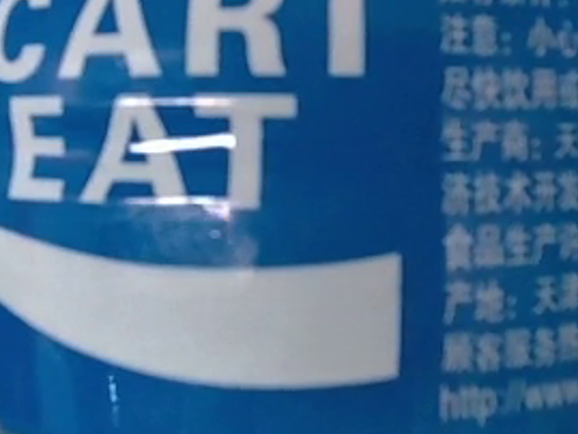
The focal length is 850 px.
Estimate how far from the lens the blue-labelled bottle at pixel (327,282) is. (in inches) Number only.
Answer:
2.0
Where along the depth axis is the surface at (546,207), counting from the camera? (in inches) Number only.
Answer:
2.2
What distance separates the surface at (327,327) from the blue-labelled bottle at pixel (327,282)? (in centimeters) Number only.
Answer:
0.3
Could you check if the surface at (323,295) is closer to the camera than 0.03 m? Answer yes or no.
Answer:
no
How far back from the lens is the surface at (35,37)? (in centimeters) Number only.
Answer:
5.7
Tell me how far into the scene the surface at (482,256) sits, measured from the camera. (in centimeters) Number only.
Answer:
5.4
